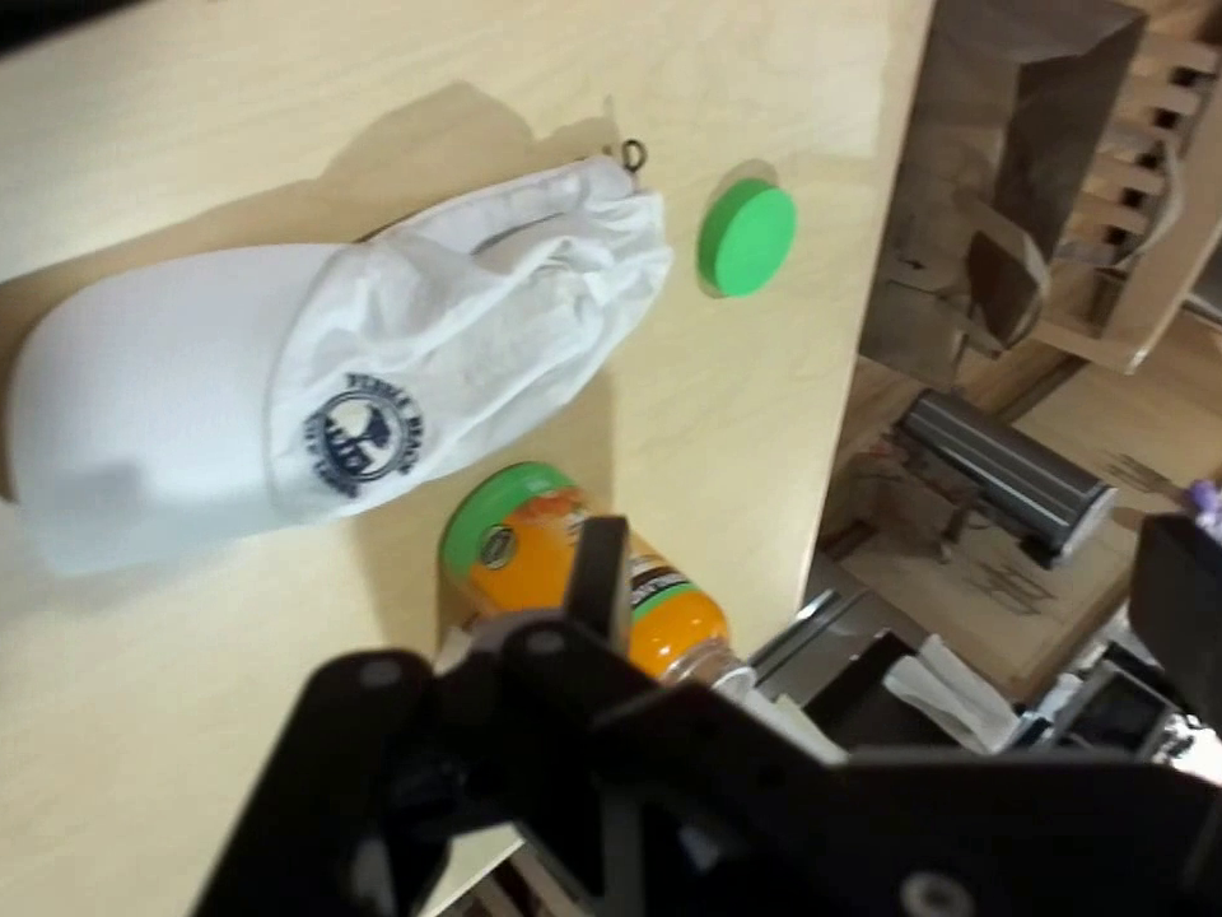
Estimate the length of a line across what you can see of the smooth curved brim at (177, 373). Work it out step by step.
Actual size ≈ 10.1 cm
Opposite edges: (157, 265), (210, 543)
Apparent size = √((210 − 157)² + (543 − 265)²) = 283 px
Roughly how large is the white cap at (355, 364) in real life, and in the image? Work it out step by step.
Actual size ≈ 27.8 cm
Opposite edges: (9, 449), (658, 290)
Apparent size = √((658 − 9)² + (449 − 290)²) = 668 px
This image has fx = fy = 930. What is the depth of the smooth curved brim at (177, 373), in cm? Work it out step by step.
Distance from the camera = focal length × actual size / apparent size = 930 × 10.1 / 283 = 33.2 cm
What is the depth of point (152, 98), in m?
0.304
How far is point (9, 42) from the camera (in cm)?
26.9
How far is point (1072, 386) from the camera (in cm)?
375.2
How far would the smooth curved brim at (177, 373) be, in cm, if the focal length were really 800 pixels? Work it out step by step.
Distance from the camera = focal length × actual size / apparent size = 800 × 10.1 / 283 = 28.6 cm
